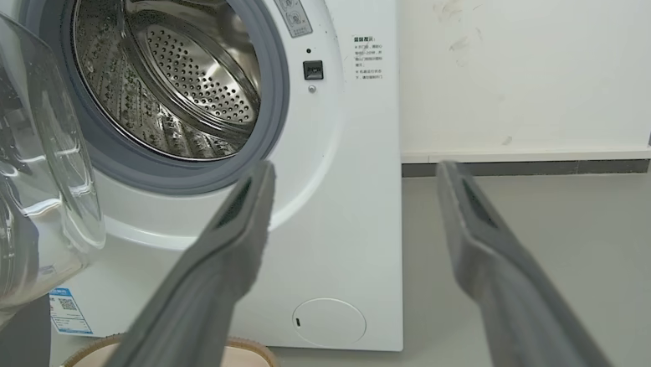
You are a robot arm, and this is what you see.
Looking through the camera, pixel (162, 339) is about seven centimetres away.
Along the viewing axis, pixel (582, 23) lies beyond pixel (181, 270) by eighty-two centimetres.
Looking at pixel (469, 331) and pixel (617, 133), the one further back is pixel (617, 133).
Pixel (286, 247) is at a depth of fifty-nine centimetres.
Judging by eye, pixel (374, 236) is fifty-six centimetres from the camera.
